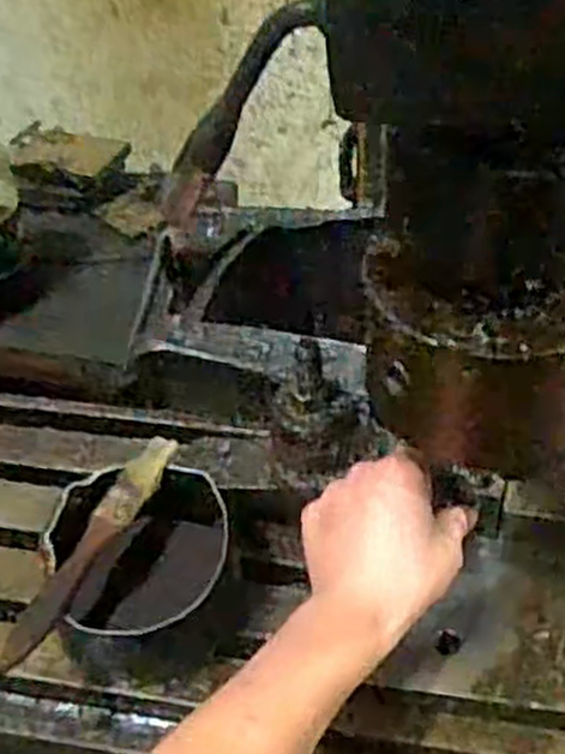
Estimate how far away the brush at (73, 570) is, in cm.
50.9
